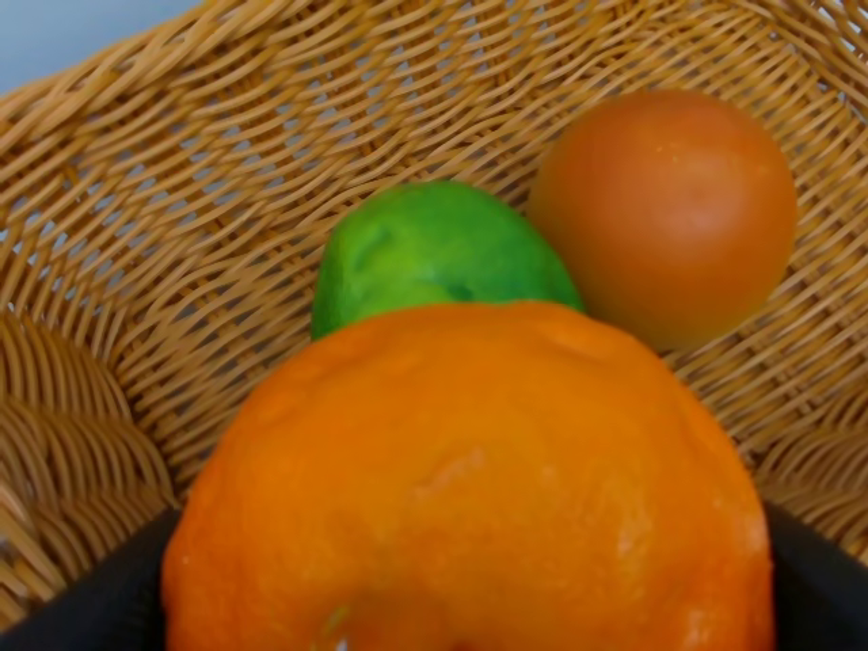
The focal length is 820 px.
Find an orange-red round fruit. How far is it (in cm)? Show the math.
Location: (665, 193)
Endpoints: (603, 102), (741, 320)
Apparent span = √((741 − 603)² + (320 − 102)²) = 258 px
Physical span ≈ 5.9 cm
Distance = focal length × physical span / apparent span = 820 × 5.9 / 258 = 18.8 cm
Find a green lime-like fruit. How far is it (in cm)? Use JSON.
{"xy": [436, 240], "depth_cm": 15.9}
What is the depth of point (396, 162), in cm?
23.0
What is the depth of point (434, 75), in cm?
22.5
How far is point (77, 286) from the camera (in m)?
0.204
